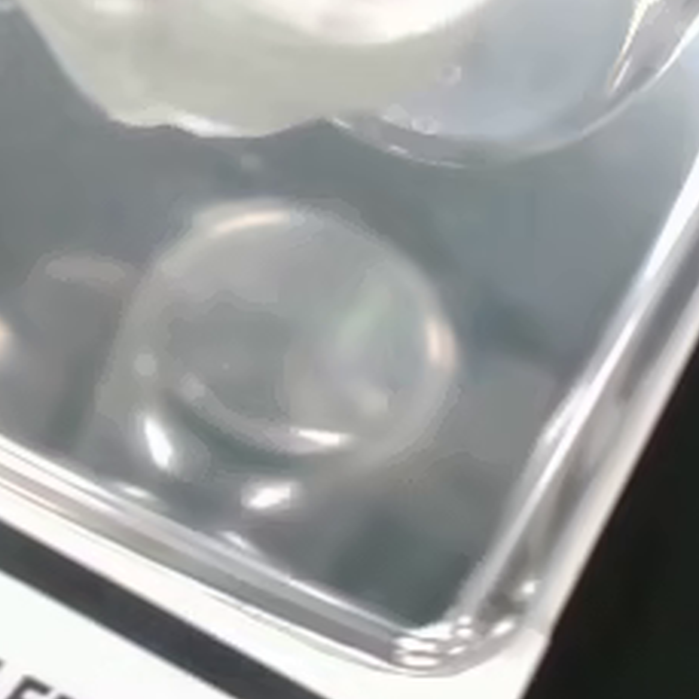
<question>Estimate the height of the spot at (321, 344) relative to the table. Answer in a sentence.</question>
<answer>The spot at (321, 344) is 61mm above the table.</answer>
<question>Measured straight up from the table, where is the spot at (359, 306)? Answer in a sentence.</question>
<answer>The spot at (359, 306) is 61mm above the table.</answer>
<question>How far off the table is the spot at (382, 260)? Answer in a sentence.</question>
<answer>Relative to the table, the height of the spot at (382, 260) is 61mm.</answer>
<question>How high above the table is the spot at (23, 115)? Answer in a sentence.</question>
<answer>Relative to the table, the height of the spot at (23, 115) is 57mm.</answer>
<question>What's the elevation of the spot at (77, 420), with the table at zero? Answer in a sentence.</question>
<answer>Measured up from the table, the spot at (77, 420) is at 60mm.</answer>
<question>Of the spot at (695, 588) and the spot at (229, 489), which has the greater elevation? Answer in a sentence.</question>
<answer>The one that's higher is the spot at (229, 489).</answer>
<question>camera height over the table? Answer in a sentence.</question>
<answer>The camera is 293mm above the table.</answer>
